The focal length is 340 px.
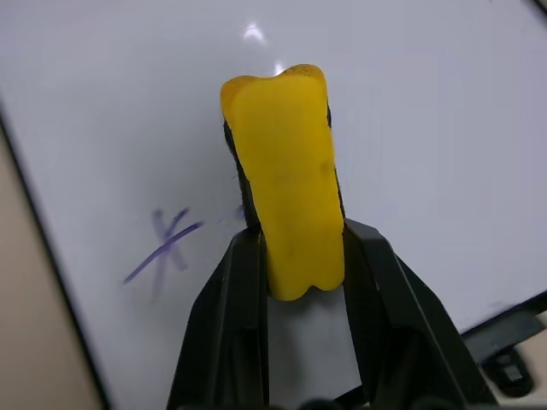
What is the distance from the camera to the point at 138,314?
0.13 m

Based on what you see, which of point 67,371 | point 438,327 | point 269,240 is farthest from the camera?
point 67,371

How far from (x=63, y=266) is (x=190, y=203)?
0.06m

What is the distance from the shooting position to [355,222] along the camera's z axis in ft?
0.31

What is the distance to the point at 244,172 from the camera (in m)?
0.10

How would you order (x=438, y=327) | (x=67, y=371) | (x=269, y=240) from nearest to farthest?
(x=438, y=327)
(x=269, y=240)
(x=67, y=371)

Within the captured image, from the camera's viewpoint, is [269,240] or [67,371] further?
[67,371]

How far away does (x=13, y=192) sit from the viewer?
5.48 inches

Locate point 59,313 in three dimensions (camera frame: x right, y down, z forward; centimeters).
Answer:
(-8.2, 4.3, 13.1)

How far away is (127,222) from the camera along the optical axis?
0.433ft

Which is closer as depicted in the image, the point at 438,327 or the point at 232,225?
the point at 438,327

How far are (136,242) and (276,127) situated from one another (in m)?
0.08

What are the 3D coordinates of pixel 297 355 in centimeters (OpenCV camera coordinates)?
(0.9, 5.1, 11.2)

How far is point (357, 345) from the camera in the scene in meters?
0.08

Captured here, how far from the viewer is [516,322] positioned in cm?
11.5

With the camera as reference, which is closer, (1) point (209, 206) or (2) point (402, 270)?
(2) point (402, 270)

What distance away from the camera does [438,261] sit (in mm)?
118

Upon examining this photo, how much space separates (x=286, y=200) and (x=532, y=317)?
9.8cm

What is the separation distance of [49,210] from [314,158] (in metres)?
0.11

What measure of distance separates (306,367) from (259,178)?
66 millimetres

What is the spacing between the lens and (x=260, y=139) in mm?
91

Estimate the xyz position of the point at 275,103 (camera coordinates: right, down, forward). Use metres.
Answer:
(0.002, -0.027, 0.091)

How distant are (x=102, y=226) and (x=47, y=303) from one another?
0.04 meters
